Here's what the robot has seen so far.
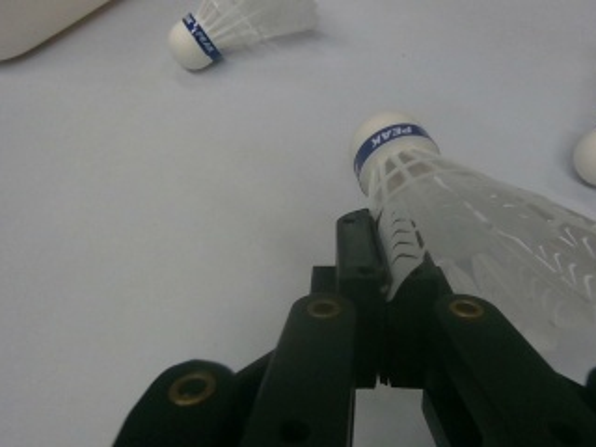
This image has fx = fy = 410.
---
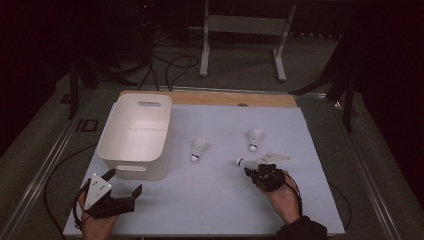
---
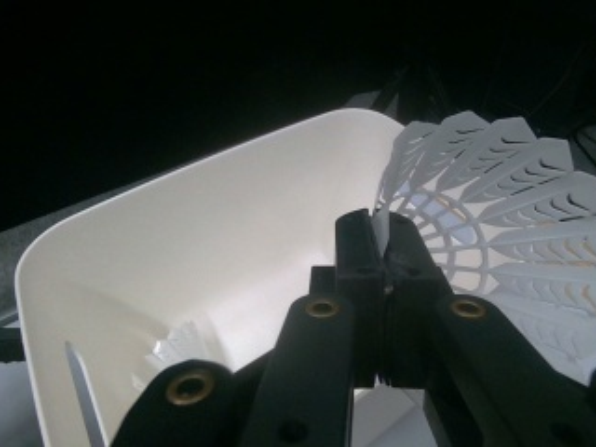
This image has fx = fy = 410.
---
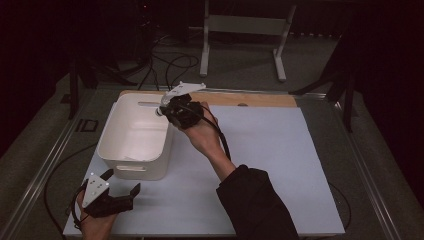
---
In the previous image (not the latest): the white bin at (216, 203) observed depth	30.7 cm
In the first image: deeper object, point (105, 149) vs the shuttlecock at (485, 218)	Point (105, 149)
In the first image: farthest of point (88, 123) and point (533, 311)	Point (88, 123)
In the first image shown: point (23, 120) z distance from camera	24.0 cm
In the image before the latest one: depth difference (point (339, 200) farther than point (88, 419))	16.6 cm
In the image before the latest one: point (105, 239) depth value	27.2 cm
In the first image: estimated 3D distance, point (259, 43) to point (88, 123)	10.7 cm
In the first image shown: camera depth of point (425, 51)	22.3 cm
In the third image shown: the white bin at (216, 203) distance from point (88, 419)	15.6 cm
